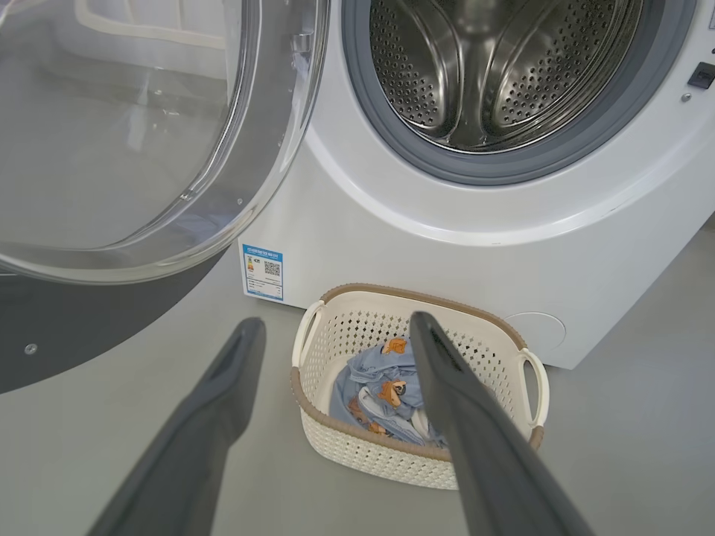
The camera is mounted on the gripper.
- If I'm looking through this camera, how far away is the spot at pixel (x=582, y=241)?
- About 441 mm
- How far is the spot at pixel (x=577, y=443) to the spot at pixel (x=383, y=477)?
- About 290 mm
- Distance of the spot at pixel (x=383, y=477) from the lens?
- About 435 mm
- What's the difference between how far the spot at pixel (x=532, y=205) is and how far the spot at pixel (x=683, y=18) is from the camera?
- About 140 mm
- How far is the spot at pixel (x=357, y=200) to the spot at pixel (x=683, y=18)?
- About 345 mm
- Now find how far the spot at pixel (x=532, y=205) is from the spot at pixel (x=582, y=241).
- About 75 mm
